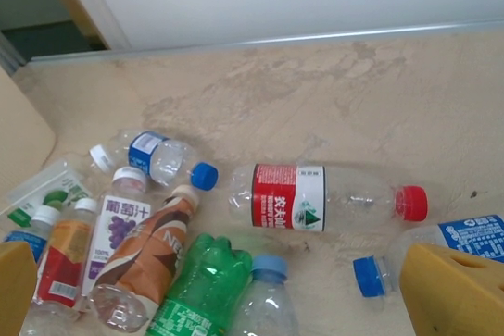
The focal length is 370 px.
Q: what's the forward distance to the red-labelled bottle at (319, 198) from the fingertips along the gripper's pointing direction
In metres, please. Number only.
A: 0.192
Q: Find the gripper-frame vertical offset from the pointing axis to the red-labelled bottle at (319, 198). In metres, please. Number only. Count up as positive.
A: -0.128
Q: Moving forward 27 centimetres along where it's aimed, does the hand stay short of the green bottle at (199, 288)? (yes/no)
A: no
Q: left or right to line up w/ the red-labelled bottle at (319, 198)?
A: right
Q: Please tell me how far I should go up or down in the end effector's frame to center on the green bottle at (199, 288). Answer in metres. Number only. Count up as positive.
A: -0.186
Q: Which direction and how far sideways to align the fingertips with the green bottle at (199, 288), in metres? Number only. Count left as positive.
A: 0.015
